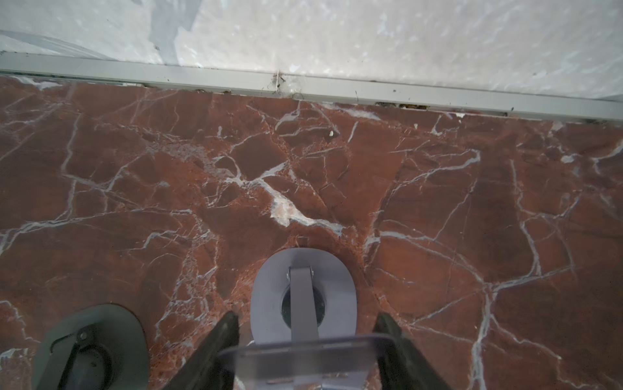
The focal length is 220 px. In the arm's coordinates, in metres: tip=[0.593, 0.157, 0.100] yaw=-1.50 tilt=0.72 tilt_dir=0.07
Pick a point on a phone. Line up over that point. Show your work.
Phone: pixel (303, 361)
Spot straight below the gripper: (300, 322)
Offset right in the picture ≈ 0.001 m
Offset up in the picture ≈ -0.006 m
Picture right, in the arm's axes = (cos(yaw), sin(yaw)) = (cos(-1.50), sin(-1.50)) = (0.071, -0.997)
Picture up, in the arm's axes = (-sin(yaw), cos(yaw)) = (0.997, 0.071)
Move = offset right · picture right + offset up · picture up = 0.001 · (0.071, -0.997) + (-0.006) · (0.997, 0.071) = (-0.006, -0.001) m
New position = tip + move = (0.593, 0.157) + (-0.006, -0.001) = (0.587, 0.156) m
Length of the move = √((-0.006)² + (-0.001)²) = 0.006 m
Lined up before moving (within 0.02 m)? 0.006 < 0.02, so yes
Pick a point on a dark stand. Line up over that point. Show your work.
Dark stand: pixel (124, 337)
Spot straight below the gripper: (300, 322)
Offset right in the picture ≈ -0.135 m
Offset up in the picture ≈ -0.029 m
Picture right, in the arm's axes = (cos(yaw), sin(yaw)) = (cos(-1.50), sin(-1.50)) = (0.071, -0.997)
Picture up, in the arm's axes = (-sin(yaw), cos(yaw)) = (0.997, 0.071)
Move = offset right · picture right + offset up · picture up = -0.135 · (0.071, -0.997) + (-0.029) · (0.997, 0.071) = (-0.038, 0.133) m
New position = tip + move = (0.593, 0.157) + (-0.038, 0.133) = (0.555, 0.290) m
Length of the move = √((-0.038)² + 0.133²) = 0.138 m
Lined up before moving (within 0.02 m)? 0.138 ≥ 0.02, so no
